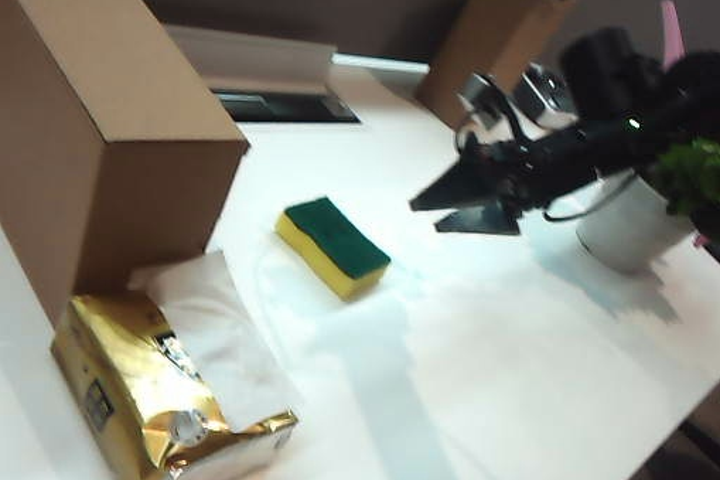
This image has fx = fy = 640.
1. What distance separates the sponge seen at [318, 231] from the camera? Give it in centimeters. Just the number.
63
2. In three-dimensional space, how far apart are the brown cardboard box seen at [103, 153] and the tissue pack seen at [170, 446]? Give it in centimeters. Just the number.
16
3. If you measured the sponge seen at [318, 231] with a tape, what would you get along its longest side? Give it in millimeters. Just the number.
110
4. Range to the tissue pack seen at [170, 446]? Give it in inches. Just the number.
14
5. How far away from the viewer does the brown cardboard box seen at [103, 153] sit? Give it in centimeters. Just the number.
34
